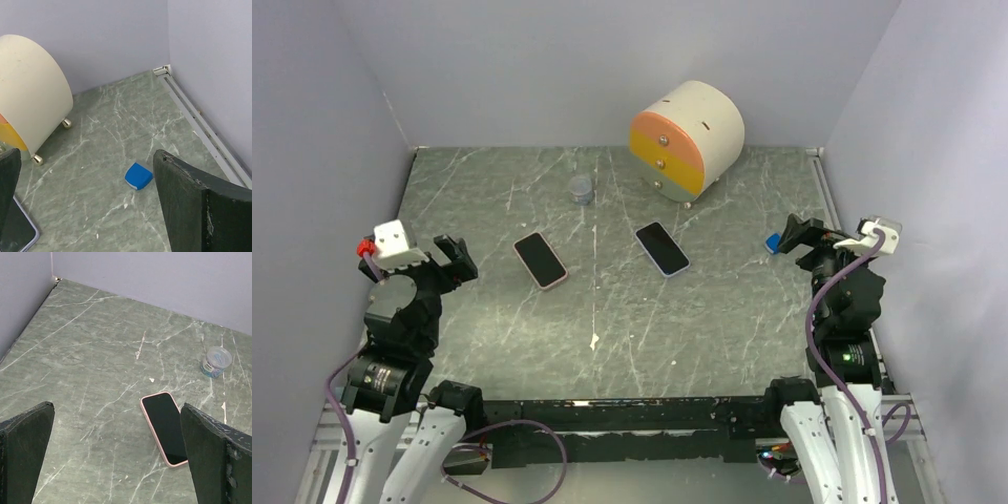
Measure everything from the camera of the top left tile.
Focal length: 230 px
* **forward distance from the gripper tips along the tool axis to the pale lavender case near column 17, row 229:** 1.9in
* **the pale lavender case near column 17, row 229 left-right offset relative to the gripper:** 5.8in left
